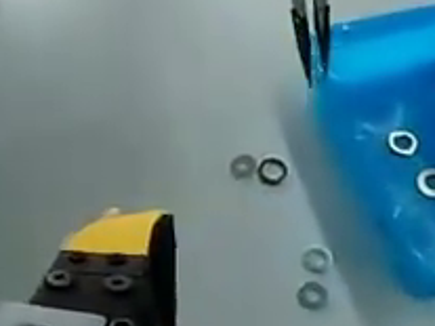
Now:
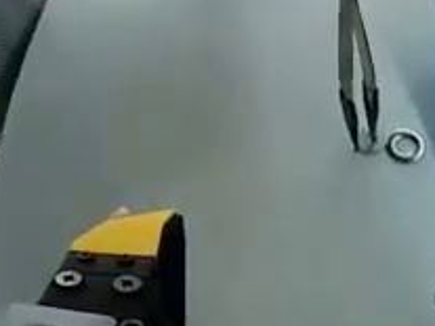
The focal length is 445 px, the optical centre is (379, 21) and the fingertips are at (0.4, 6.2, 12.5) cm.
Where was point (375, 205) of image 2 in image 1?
[249, 218]
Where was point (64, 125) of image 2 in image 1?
[1, 146]
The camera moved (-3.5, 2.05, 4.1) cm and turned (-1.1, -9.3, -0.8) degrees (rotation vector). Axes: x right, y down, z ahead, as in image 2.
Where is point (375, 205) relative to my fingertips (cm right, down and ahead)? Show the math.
Same point in image 1: (249, 218)
Lens distortion: too large to triangulate
Depth by eye ≈ 19.3 cm
Right of the camera ≈ -0.2 cm
Down from the camera ≈ 8.5 cm
Offset = (right, down, depth) - fingertips = (-0.2, 8.5, 19.3) - (0.4, 6.2, 12.5) = (-0.6, 2.3, 6.8) cm
Between the fingers? no
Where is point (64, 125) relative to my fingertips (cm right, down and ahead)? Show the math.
Same point in image 1: (1, 146)
Lens distortion: too large to triangulate
Depth by eye ≈ 21.3 cm
Right of the camera ≈ -18.9 cm
Down from the camera ≈ 6.2 cm
Offset = (right, down, depth) - fingertips = (-18.9, 6.2, 21.3) - (0.4, 6.2, 12.5) = (-19.3, 0.0, 8.8) cm
Between the fingers? no
